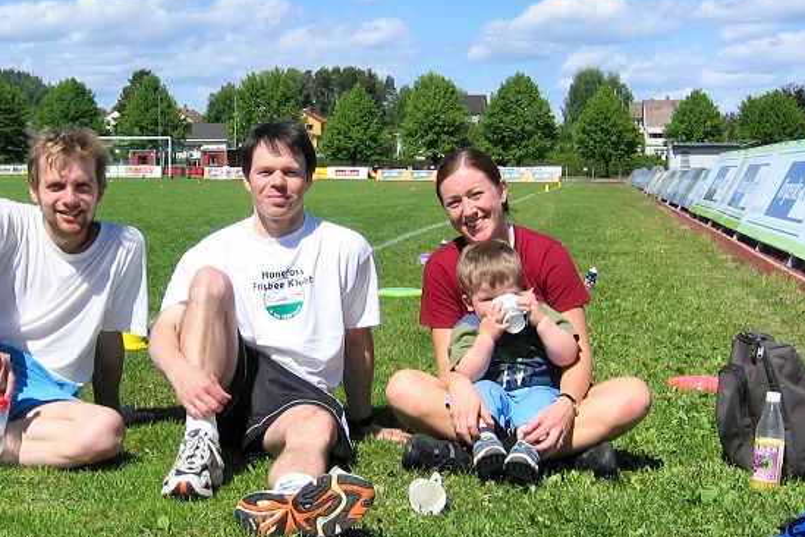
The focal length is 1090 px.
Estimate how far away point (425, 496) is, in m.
3.99
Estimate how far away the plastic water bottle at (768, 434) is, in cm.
435.2
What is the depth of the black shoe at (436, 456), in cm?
455.1
